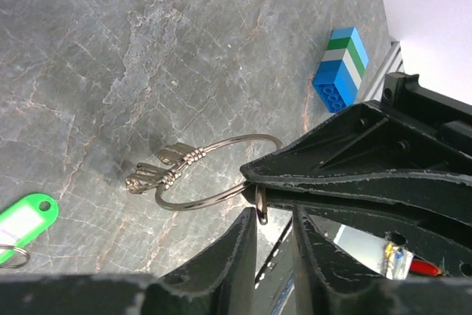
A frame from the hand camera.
> Tell me whether the jaws would still fall short of the white label located at (23, 219) once pushed 0.04 meters along their axis. (Y/N)
N
> How far to the left or right of where the gripper is pointing is the white label located at (23, 219) in meters?
0.146 meters left
